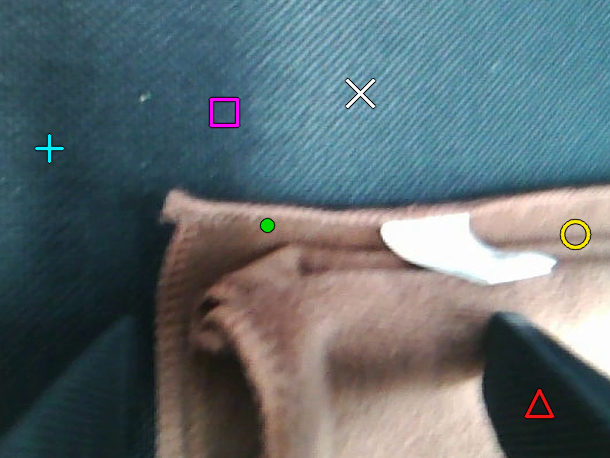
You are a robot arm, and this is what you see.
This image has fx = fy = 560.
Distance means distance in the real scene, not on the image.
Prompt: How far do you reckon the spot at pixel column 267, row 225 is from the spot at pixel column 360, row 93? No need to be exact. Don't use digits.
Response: four centimetres

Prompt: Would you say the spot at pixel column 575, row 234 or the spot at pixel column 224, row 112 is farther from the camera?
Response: the spot at pixel column 575, row 234

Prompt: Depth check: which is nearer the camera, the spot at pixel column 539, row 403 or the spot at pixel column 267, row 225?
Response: the spot at pixel column 539, row 403

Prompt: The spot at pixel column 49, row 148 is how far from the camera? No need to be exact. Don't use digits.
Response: ten centimetres

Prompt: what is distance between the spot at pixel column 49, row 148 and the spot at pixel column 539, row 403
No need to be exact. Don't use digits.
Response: ten centimetres

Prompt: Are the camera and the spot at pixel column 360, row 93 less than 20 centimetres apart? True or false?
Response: true

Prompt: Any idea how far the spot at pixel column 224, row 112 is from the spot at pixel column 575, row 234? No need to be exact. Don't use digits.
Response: nine centimetres

